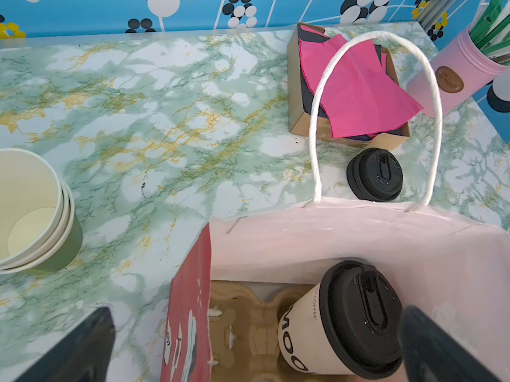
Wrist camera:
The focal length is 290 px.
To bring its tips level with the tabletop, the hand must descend 30.0 cm.
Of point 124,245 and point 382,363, point 382,363 is higher.
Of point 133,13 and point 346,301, point 133,13 is lower.
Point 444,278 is 20.3 cm above the tabletop.
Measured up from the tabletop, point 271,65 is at 0.0 cm.
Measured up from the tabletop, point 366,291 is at 15.6 cm.
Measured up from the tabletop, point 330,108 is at 5.9 cm.
